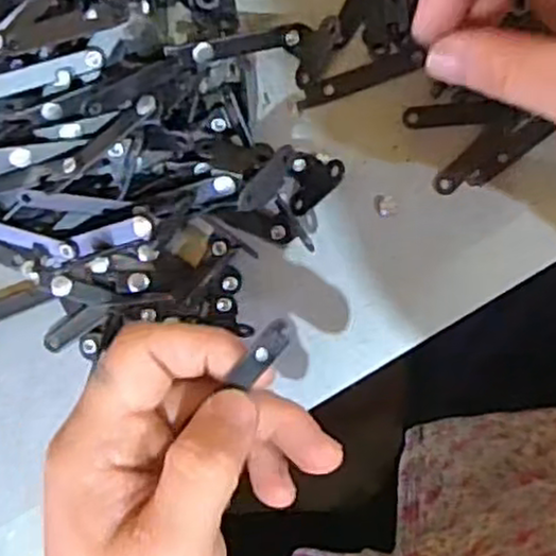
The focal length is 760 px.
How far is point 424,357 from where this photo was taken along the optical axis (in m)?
0.51

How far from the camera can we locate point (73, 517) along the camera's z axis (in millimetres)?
225

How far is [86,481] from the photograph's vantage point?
0.23 m

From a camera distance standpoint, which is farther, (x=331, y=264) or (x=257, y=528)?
(x=257, y=528)

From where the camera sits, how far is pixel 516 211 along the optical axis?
12.00 inches

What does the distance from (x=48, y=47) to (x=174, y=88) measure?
0.159 feet

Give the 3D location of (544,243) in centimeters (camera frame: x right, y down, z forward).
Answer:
(10.7, -1.4, 30.3)

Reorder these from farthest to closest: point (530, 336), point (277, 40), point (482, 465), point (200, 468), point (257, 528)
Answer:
point (257, 528)
point (530, 336)
point (482, 465)
point (277, 40)
point (200, 468)

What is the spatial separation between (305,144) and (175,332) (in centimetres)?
11.0

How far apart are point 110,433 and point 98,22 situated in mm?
157

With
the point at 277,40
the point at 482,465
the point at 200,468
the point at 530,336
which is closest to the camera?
the point at 200,468

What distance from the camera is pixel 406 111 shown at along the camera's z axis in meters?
0.31

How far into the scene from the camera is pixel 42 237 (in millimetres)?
316

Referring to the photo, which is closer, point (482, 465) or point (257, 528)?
point (482, 465)

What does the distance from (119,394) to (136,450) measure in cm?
1.8

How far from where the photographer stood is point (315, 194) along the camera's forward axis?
0.31 meters

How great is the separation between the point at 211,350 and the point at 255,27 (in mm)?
141

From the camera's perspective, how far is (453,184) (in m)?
0.31

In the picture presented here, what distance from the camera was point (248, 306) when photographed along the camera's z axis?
31.4 centimetres

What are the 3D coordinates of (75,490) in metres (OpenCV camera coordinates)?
(-0.060, 0.063, 0.227)

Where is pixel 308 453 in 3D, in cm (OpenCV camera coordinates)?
(1.0, 5.8, 24.8)

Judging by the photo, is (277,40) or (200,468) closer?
(200,468)
